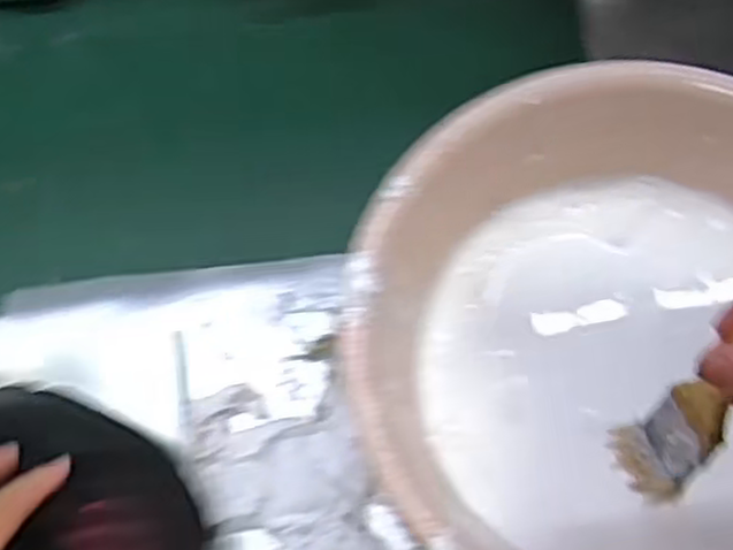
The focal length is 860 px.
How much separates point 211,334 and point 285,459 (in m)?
0.108

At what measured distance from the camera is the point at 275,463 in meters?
0.527

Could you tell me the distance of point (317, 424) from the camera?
54.1 centimetres

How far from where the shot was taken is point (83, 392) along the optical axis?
56.6 centimetres

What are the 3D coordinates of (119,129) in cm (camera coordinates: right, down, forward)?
(-19.4, -11.7, 73.2)

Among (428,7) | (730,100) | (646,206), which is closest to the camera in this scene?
(730,100)

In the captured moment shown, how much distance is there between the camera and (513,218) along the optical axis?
0.538 meters

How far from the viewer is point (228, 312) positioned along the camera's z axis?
595 millimetres

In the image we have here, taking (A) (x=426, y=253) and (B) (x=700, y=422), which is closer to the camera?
(B) (x=700, y=422)

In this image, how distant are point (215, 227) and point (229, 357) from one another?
0.659 feet

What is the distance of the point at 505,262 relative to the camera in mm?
537

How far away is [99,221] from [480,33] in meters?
0.343

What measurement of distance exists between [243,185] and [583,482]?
396 mm

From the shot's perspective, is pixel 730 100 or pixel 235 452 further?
pixel 235 452

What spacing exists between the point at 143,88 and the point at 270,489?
0.371m

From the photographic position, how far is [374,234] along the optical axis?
458mm

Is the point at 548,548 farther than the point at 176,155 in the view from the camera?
No

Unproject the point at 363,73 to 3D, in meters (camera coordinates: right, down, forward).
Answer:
(0.000, -0.169, 0.731)

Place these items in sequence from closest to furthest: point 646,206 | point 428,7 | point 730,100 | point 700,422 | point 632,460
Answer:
point 700,422, point 632,460, point 730,100, point 646,206, point 428,7

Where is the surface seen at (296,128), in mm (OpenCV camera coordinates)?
(-55, -123, 743)

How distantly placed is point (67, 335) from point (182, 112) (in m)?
0.230

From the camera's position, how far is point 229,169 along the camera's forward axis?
0.745m

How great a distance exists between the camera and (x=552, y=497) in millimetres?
490
